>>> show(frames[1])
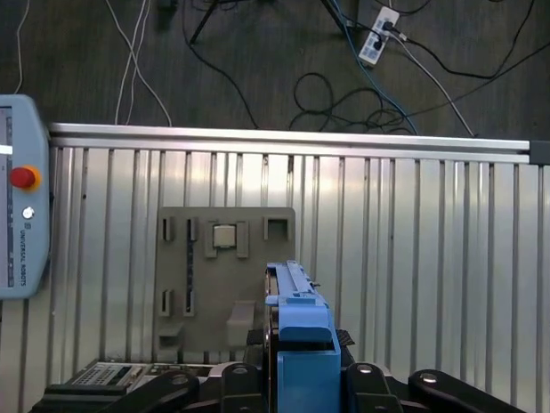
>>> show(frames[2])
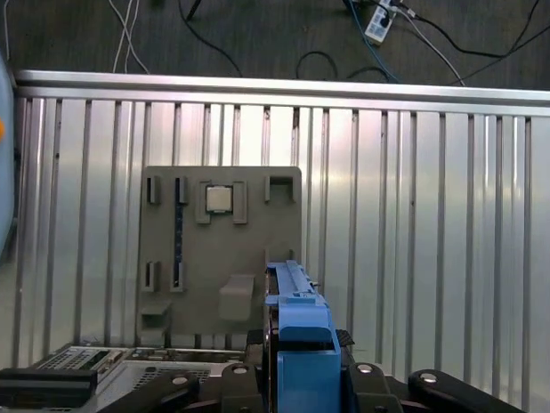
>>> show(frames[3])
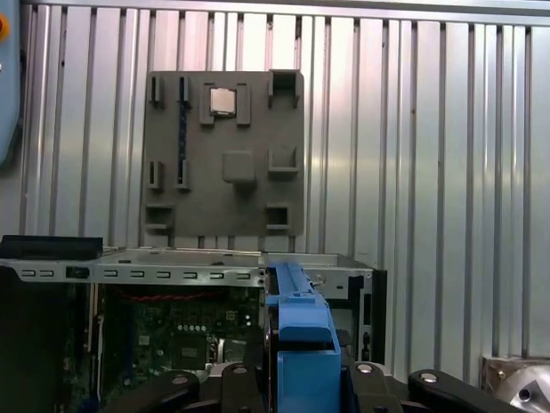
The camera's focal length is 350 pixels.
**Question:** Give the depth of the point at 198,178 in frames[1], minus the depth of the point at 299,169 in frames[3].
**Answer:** 120mm

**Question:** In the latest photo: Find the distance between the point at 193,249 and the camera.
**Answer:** about 453mm

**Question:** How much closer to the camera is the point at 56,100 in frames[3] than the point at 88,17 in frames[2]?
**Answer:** 858mm

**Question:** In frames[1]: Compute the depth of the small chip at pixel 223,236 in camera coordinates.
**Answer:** about 527mm

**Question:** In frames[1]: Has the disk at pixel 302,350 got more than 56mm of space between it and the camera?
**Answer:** yes

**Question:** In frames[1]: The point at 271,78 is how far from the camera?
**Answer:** about 1409mm

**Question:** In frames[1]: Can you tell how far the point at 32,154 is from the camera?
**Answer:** about 503mm

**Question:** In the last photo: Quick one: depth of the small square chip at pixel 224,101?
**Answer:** about 458mm

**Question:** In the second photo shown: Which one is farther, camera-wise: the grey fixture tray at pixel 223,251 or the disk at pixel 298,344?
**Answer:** the grey fixture tray

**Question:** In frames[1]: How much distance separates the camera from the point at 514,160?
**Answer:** about 561mm

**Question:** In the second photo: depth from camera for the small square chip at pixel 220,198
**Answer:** about 452mm

